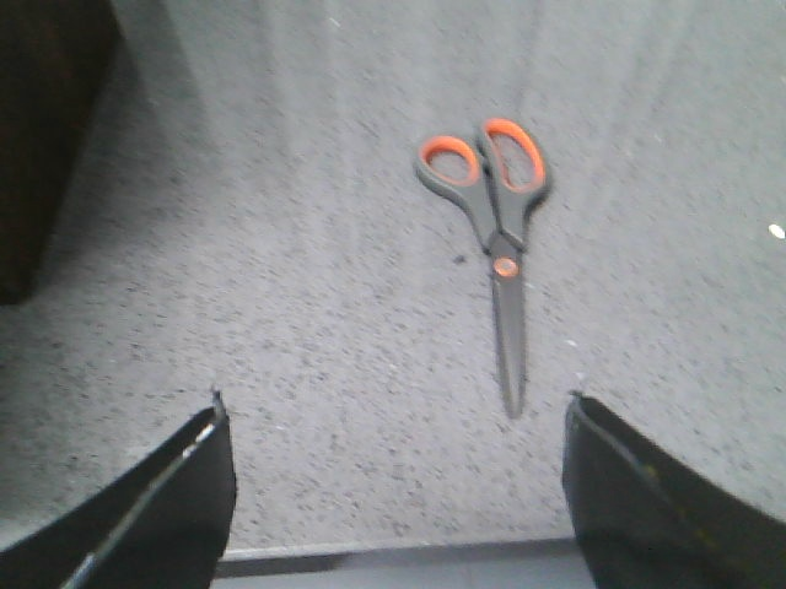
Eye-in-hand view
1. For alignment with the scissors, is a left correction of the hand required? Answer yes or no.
no
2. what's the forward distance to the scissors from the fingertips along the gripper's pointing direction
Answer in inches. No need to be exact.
Close to 9 in.
